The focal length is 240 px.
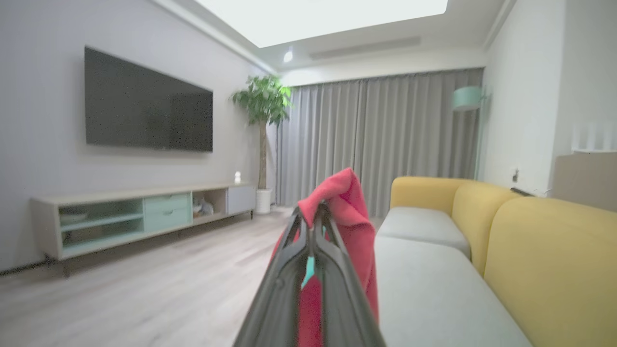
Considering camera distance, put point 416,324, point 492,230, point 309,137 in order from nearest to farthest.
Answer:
point 416,324 < point 492,230 < point 309,137

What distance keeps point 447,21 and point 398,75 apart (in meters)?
0.855

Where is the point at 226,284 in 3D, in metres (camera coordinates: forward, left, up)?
(1.491, 0.517, -0.579)

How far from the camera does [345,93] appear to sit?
354.3 centimetres

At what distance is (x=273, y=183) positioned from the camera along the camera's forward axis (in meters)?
4.081

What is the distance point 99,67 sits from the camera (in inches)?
66.92

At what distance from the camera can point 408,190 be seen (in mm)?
2577

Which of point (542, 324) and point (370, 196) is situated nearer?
point (542, 324)

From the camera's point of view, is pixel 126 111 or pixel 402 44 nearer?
pixel 126 111

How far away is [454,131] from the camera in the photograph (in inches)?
119.35

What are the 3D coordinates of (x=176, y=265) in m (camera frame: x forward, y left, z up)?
(1.720, 0.968, -0.533)

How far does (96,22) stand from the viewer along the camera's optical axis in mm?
1702

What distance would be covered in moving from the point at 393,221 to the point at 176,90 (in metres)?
2.324

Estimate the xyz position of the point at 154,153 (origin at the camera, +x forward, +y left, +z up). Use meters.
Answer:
(2.237, 1.462, 0.374)

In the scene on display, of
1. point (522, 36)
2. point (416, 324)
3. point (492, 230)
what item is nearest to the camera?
point (416, 324)

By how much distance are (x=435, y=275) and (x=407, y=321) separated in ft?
1.187

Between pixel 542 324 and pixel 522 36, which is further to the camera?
pixel 522 36

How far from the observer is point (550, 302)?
24.69 inches

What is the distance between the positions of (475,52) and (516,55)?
118.2 centimetres

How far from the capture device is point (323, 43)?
3.066m

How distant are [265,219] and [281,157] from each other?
1.305 m

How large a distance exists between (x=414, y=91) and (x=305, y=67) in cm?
167.6

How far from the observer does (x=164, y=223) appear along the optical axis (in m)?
2.023
